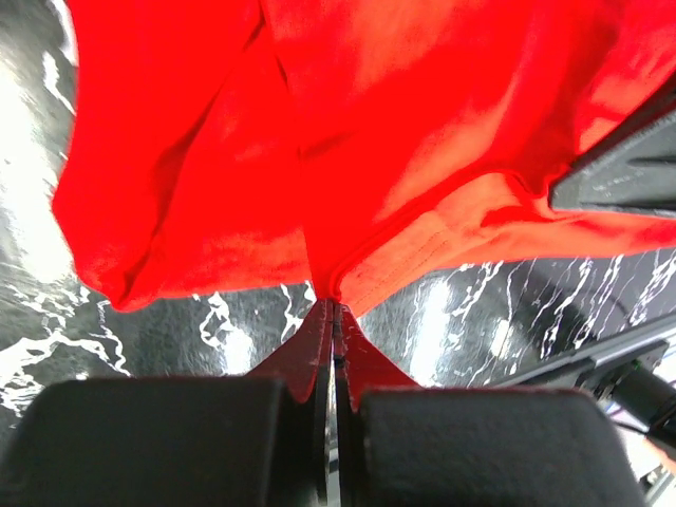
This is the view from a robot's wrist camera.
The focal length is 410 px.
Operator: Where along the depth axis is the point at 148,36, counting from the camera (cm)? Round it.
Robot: around 15 cm
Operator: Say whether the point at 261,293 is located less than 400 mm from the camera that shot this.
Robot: yes
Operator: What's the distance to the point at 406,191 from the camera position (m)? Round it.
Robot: around 0.21 m
